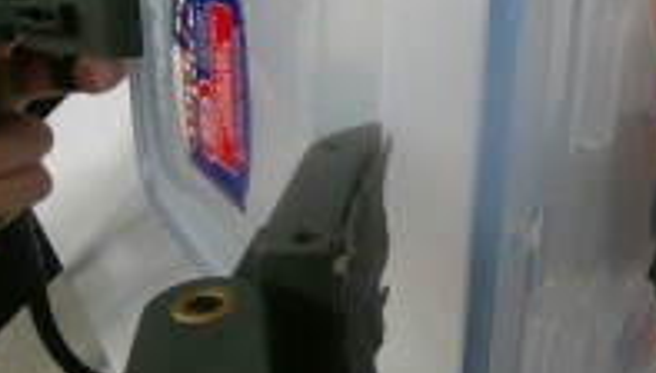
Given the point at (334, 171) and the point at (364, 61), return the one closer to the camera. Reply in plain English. It's the point at (334, 171).
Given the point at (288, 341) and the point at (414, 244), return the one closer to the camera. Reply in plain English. It's the point at (288, 341).
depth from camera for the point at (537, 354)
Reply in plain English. 96 millimeters.
